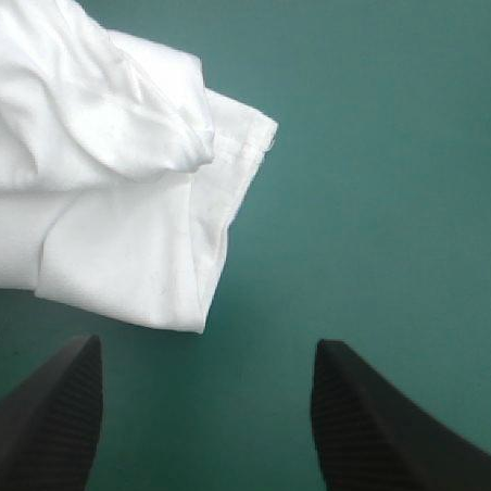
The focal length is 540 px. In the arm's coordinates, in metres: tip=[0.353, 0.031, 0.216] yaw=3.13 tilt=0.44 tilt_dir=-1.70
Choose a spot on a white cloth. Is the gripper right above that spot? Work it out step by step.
White cloth: at (90, 206)
Where the gripper would land: (188, 324)
Gap right in the image ~ -0.047 m
Gap up in the image ~ 0.053 m
Image right, in the arm's axes = (cos(yaw), sin(yaw)) = (cos(3.13), sin(3.13)) = (-1.000, 0.012)
Image up, in the arm's axes = (-sin(yaw), cos(yaw)) = (-0.012, -1.000)
Move = gap right * image right + gap up * image up = -0.047 * (-1.000, 0.012) + 0.053 * (-0.012, -1.000) = (0.046, -0.054) m
New position = tip + move = (0.353, 0.031) + (0.046, -0.054) = (0.399, -0.023) m
Distance to move = sqrt(0.046**2 + (-0.054)**2) = 0.071 m
Lined up (within 0.02 m)? 0.071 >= 0.02, so no
